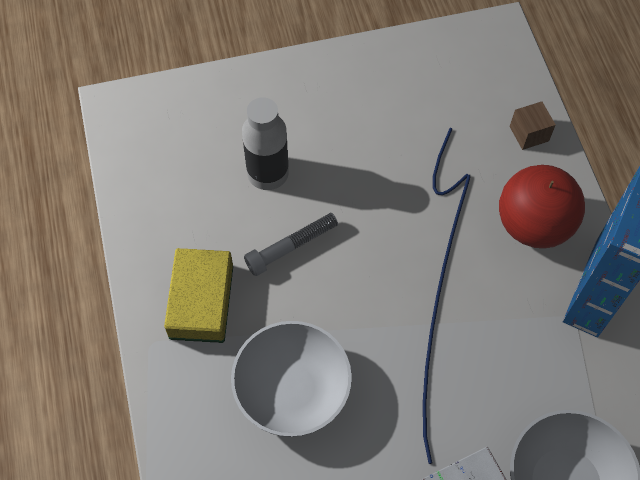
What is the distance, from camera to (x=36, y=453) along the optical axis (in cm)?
167.8

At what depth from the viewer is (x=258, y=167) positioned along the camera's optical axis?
964 millimetres

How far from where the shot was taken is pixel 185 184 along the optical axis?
1.01 m

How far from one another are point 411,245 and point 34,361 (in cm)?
102.2

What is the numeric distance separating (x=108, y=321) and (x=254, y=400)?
0.96 m

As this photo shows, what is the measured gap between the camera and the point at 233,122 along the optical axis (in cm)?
104.2

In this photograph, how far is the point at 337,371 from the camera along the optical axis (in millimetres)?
895

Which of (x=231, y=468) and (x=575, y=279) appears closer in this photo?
(x=231, y=468)

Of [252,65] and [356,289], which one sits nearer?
[356,289]

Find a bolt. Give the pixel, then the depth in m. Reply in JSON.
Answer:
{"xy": [288, 244], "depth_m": 0.952}

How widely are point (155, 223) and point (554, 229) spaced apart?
403 millimetres

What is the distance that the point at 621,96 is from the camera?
6.657 feet

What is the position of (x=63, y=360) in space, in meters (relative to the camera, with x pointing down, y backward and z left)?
(0.223, -1.756, 0.475)

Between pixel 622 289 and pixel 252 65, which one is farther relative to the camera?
pixel 252 65

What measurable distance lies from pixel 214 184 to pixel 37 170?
1.05 meters

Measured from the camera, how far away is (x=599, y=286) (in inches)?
33.30

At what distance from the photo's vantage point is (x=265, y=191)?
100.2cm

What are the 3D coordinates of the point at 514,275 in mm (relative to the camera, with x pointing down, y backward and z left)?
(36, -959, -197)
